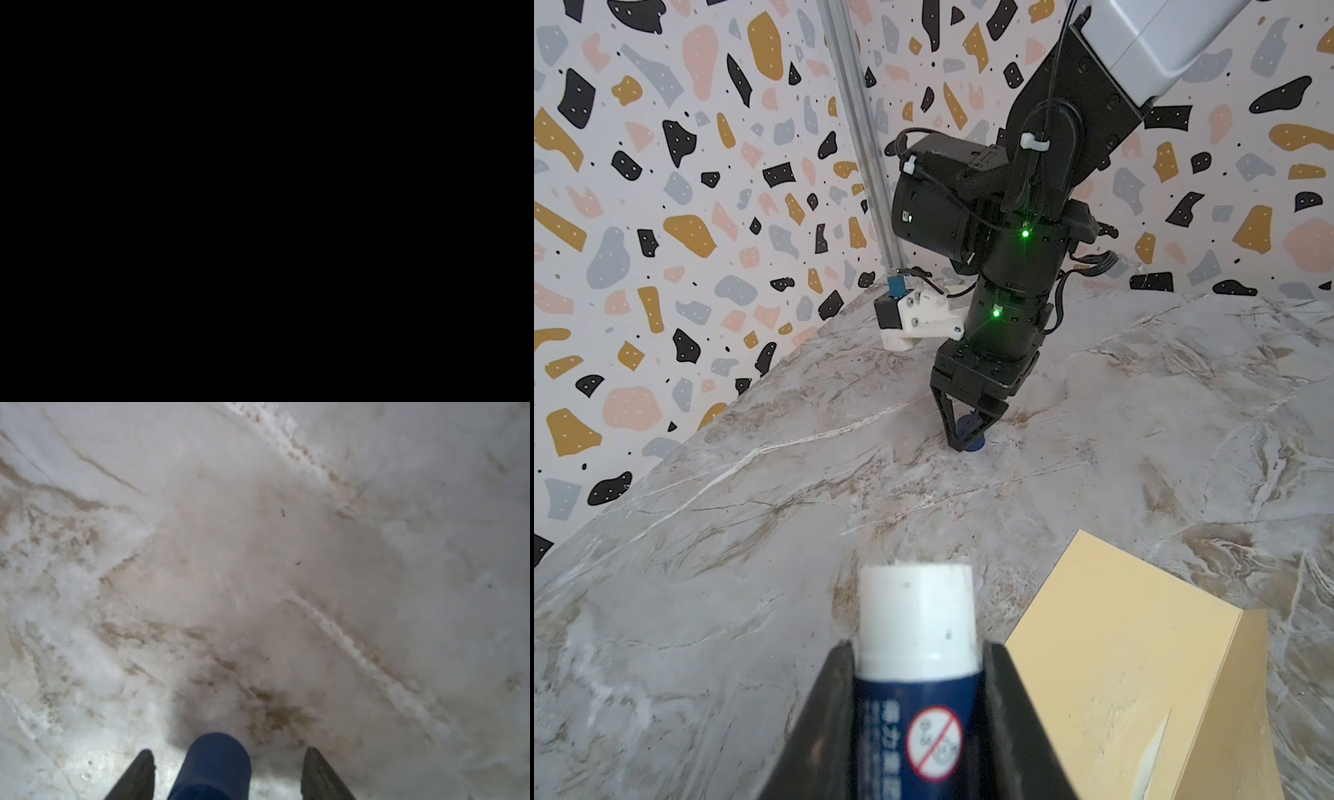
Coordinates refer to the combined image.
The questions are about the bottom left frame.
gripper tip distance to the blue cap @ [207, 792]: 1.6 cm
